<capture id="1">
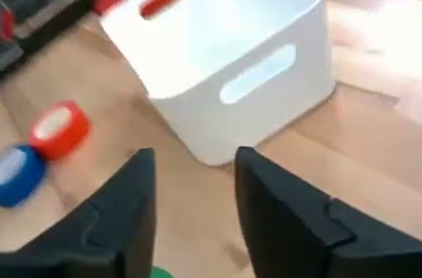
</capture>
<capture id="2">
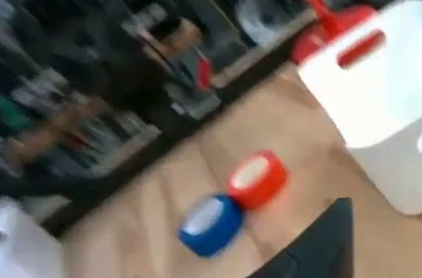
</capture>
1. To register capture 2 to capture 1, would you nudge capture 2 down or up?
Up.
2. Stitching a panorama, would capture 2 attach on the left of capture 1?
Yes.
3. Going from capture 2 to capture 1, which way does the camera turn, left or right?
Right.
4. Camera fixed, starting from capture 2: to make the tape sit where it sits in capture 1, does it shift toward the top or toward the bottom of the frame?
Toward the top.
